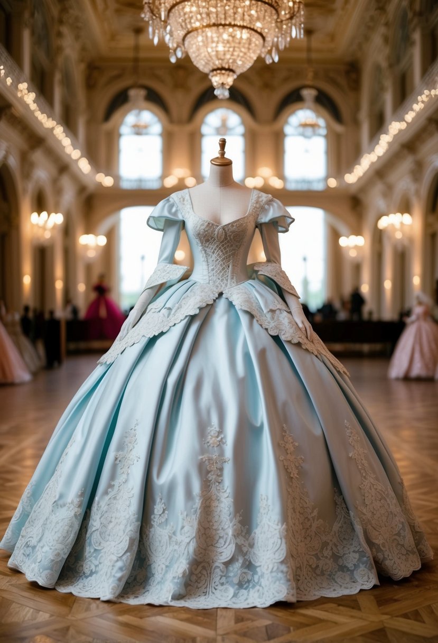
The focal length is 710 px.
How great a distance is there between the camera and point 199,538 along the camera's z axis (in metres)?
2.62

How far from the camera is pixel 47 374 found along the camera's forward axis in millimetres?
12500

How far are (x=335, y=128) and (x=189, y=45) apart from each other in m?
15.3

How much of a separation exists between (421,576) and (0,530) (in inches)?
77.7

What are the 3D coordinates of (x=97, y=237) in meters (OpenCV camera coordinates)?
(-3.63, -2.52, 21.28)

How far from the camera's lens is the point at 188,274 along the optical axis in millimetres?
3537

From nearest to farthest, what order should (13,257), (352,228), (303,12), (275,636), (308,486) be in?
1. (275,636)
2. (308,486)
3. (303,12)
4. (13,257)
5. (352,228)

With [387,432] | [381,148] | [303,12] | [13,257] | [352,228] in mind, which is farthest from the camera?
[352,228]

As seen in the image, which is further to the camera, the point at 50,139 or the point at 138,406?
the point at 50,139

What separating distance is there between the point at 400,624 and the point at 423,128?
13.8 metres

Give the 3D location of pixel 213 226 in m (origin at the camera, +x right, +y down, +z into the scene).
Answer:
(-0.03, -0.45, 3.35)

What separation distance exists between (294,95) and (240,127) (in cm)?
189

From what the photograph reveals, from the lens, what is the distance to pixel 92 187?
69.8 ft

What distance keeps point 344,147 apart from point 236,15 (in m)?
15.4

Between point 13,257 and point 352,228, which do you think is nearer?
point 13,257

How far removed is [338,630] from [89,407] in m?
1.34

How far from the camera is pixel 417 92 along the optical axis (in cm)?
1429

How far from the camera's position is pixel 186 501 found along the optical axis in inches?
105

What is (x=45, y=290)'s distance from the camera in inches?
697

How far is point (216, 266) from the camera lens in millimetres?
3361

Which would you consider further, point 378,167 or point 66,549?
point 378,167

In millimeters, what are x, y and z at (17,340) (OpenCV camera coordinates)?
(-3593, 335, 12719)

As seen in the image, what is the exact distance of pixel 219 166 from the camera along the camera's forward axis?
11.1 feet
